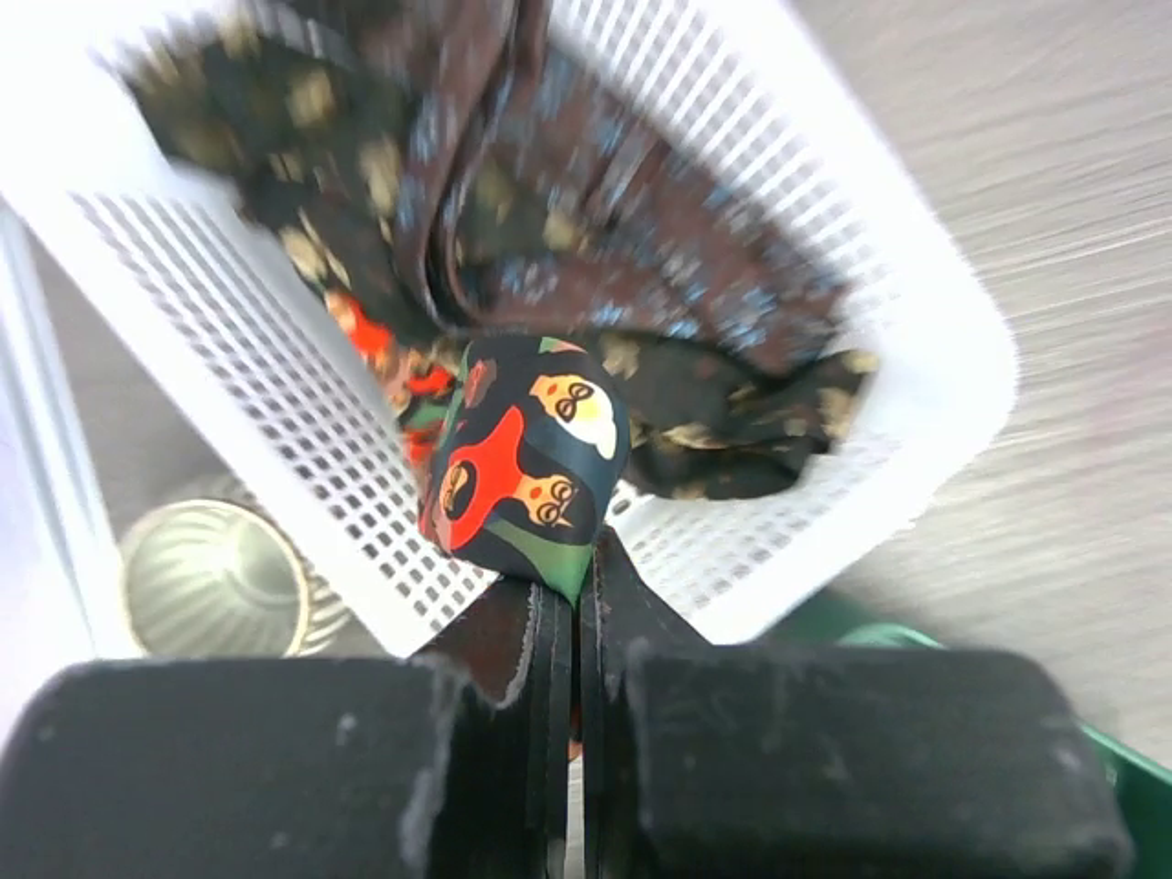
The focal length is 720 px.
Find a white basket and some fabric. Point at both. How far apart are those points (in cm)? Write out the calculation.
White basket: pixel (196, 292), depth ≈ 30.5 cm
Fabric: pixel (449, 178), depth ≈ 31.4 cm
Difference across the image ≈ 11.8 cm
Depth difference = 31.4 − 30.5 = 0.9 cm
Straight-line distance = √(difference across the image² + depth difference²) = √(11.8² + 0.9²) = 11.8 cm
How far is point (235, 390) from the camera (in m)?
0.290
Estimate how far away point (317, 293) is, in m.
0.344
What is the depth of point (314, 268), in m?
0.341
